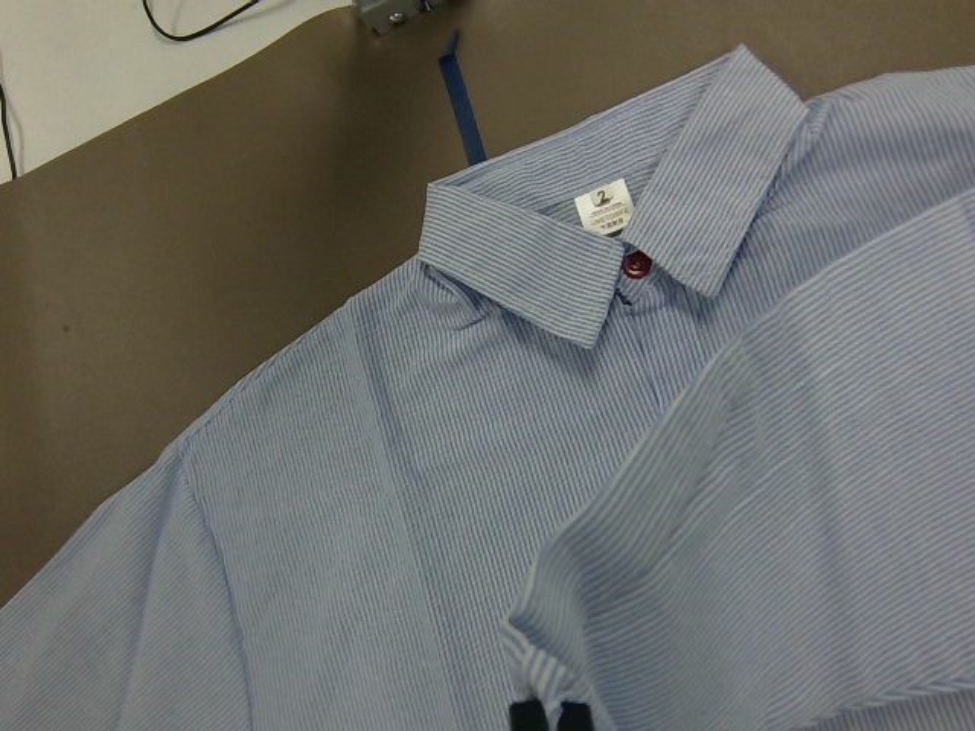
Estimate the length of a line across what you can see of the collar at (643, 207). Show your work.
True size ≈ 15.9 cm
Opposite edges: (468, 286), (789, 143)
Size in pixels = sqrt((789 - 468)^2 + (286 - 143)^2) = 351 px
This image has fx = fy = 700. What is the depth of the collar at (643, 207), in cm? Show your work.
Depth = focal length * true size / size in pixels = 700 * 15.9 / 351 = 31.7 cm
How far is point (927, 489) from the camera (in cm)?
27.3
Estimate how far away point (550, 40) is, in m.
0.369
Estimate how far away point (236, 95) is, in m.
0.423
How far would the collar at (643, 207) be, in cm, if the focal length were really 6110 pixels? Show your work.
Depth = focal length * true size / size in pixels = 6110 * 15.9 / 351 = 276.8 cm
